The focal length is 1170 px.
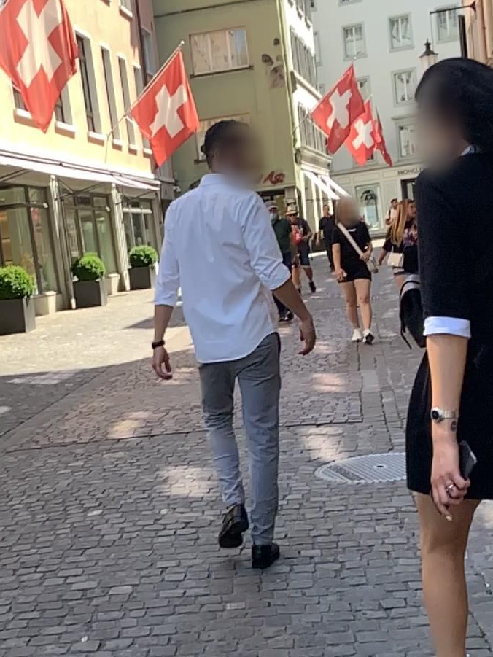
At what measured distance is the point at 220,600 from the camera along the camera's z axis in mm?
4245

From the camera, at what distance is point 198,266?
14.8ft

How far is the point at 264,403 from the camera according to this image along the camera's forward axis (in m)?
4.55

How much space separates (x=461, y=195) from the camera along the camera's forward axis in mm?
2520

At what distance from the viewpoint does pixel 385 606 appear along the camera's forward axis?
411cm

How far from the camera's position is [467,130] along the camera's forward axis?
8.47 feet

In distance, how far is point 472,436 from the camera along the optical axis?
2571 millimetres

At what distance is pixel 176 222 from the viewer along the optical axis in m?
4.60
